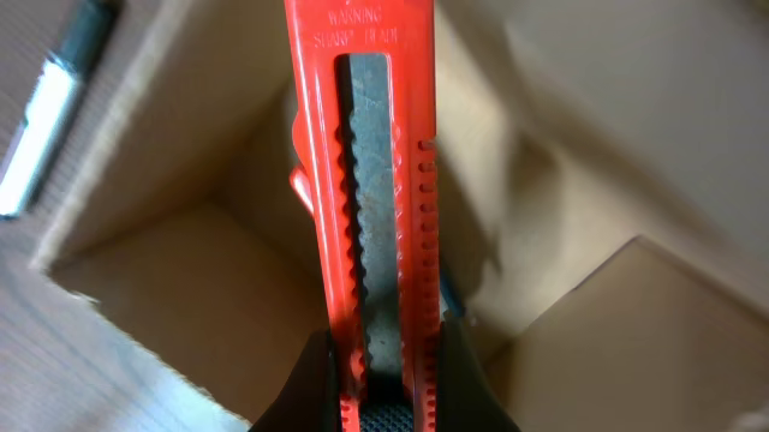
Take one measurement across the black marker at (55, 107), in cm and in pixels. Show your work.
Physical size ≈ 2.4 cm
Endpoints: (31, 97), (74, 116)
Size in the image = √((74 - 31)² + (116 - 97)²) = 47 px
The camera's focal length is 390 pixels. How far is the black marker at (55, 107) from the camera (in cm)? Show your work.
Distance from the camera = focal length × physical size / size in the image = 390 × 2.4 / 47 = 19.9 cm
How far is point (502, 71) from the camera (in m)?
0.179
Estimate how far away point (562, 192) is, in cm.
19.3
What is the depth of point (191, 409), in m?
0.257
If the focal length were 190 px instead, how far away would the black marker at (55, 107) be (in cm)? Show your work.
Distance from the camera = focal length × physical size / size in the image = 190 × 2.4 / 47 = 9.7 cm
